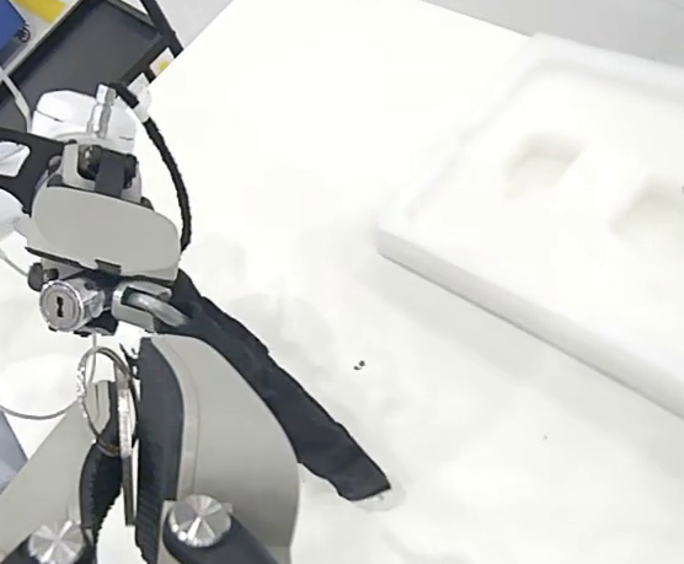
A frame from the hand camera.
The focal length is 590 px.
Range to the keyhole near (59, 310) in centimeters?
18.7 centimeters.
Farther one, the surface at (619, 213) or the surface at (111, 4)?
The surface at (111, 4).
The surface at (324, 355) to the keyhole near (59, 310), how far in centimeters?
33.4 centimeters.
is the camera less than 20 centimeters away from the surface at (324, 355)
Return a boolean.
False
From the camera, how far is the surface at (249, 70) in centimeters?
71.7 centimeters.
